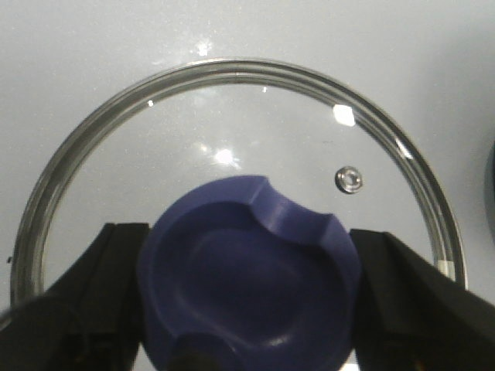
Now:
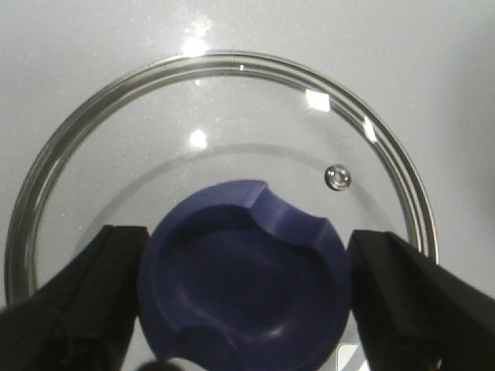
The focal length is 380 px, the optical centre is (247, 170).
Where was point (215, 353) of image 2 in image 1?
moved
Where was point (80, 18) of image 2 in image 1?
[104, 46]
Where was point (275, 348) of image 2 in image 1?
moved
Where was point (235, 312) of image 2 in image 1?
moved
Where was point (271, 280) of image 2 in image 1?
moved
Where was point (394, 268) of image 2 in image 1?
on the gripper
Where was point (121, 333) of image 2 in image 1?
on the gripper
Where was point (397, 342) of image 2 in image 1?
on the gripper
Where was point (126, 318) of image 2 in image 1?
on the gripper
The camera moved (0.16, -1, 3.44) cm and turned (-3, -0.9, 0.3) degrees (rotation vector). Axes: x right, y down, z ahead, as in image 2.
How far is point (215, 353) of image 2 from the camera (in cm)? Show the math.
Match in image 1: it moved, so can't triangulate
Depth by eye ≈ 8.5 cm
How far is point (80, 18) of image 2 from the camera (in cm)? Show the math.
Match in image 1: (104, 46)
Lens distortion: small
With the camera's turn undone = (104, 46) rotated by (3, 0.9, -0.3) degrees = (107, 25)
Disparity in x = 107 − 80 = 27 px
Pixels from centre = 107 − 247 = -140 px
Depth = (focal length × move right − pixels from centre × move ahead) / disparity = (380 × 0.16 − (-140) × 3.44) / 27 = (60.8 − (-481.6)) / 27 = 542.4 / 27 = 20.1 cm
